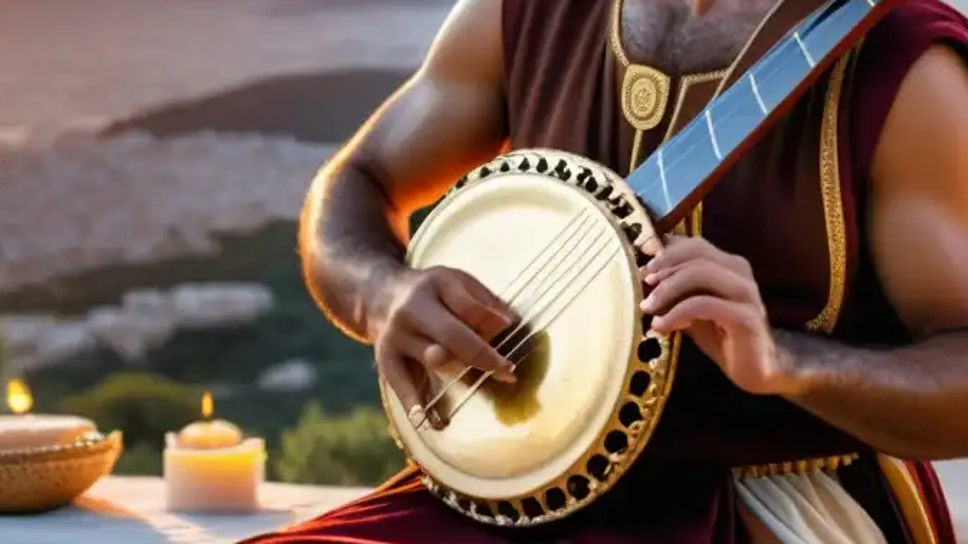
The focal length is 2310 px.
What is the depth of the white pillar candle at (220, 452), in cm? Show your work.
Opposite edges: (209, 392), (209, 513)
True size ≈ 24.0 cm
Apparent size = 513 - 392 = 121 px
Distance from the camera = focal length · true size / apparent size = 2310 · 24.0 / 121 = 458.2 cm
